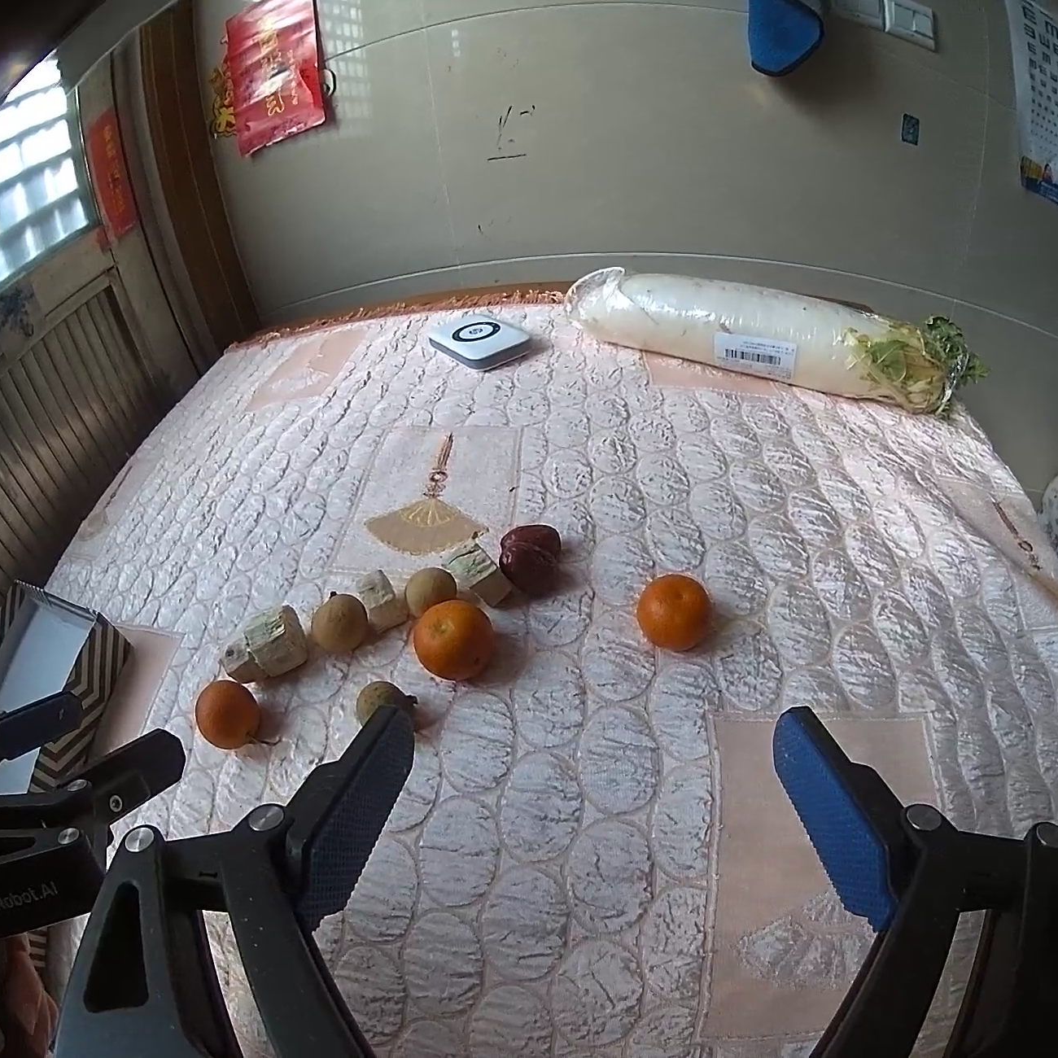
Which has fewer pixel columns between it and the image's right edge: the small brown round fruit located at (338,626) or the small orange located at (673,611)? the small orange
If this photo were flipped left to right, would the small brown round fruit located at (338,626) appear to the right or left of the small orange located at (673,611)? right
